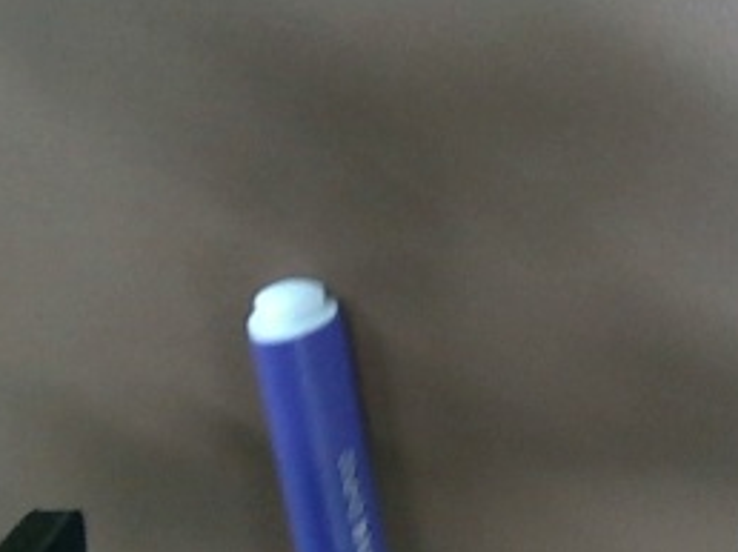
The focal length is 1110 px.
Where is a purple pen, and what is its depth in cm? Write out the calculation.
Location: (296, 327)
Edge pixels: (295, 551), (382, 532)
Size in the image = √((382 - 295)² + (551 - 532)²) = 89 px
Actual size ≈ 1.5 cm
Depth = focal length × actual size / size in the image = 1110 × 1.5 / 89 = 18.7 cm
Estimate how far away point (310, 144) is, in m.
0.183
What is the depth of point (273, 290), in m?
0.188
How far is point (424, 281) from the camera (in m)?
0.186
